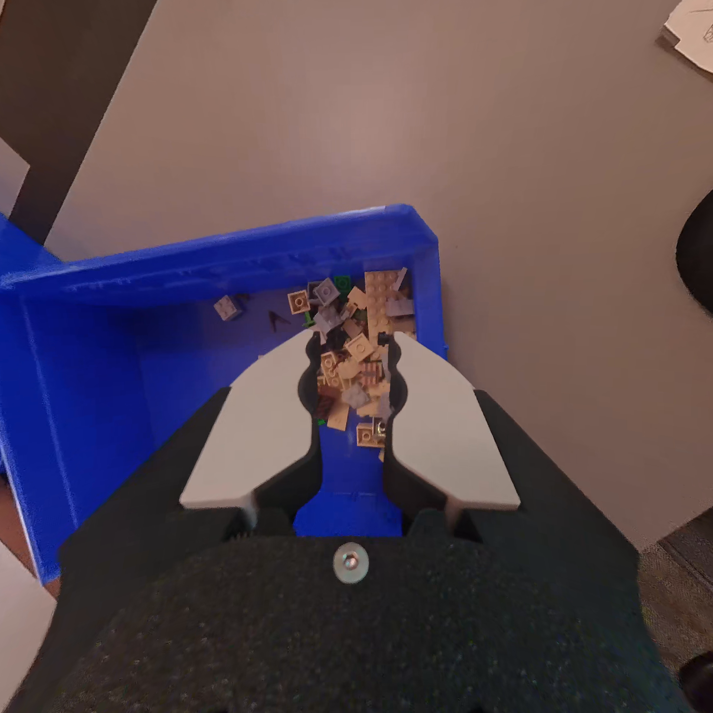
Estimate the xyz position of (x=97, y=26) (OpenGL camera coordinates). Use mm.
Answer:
(-216, 276, -250)

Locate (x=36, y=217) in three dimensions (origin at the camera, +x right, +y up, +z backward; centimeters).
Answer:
(-31.4, 13.6, -29.4)

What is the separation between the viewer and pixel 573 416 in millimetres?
217

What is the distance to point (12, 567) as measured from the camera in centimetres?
28.5

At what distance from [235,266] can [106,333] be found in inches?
6.77

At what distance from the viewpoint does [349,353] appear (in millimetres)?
232

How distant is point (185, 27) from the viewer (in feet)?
0.771

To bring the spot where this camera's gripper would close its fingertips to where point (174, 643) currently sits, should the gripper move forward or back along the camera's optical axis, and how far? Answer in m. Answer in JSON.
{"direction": "back", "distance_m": 0.103}

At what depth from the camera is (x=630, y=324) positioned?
200 mm

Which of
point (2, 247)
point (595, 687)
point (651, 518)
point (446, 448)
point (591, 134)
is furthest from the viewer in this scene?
point (2, 247)

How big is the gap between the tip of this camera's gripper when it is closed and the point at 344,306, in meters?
0.095

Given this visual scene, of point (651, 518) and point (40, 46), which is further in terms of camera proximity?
point (40, 46)

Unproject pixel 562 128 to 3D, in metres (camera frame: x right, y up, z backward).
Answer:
(0.133, 0.147, -0.193)

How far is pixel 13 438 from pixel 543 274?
15.04 inches

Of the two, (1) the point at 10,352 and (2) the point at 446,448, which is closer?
(2) the point at 446,448

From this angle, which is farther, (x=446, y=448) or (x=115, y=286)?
(x=115, y=286)

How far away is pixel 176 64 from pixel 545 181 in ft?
0.982

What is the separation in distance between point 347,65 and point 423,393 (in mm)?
254

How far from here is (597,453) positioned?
0.217 metres

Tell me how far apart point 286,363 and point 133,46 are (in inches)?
13.23

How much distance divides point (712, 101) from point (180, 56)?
0.366 metres

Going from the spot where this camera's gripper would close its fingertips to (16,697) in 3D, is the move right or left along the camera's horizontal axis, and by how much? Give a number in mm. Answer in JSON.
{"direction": "left", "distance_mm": 43}

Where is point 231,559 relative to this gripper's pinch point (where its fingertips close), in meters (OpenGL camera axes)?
(-0.019, -0.043, 0.095)

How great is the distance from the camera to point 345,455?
26.1cm

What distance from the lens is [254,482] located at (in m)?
0.065

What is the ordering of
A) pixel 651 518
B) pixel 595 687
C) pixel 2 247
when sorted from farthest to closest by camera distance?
pixel 2 247
pixel 651 518
pixel 595 687

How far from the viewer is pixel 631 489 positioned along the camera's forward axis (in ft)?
0.705
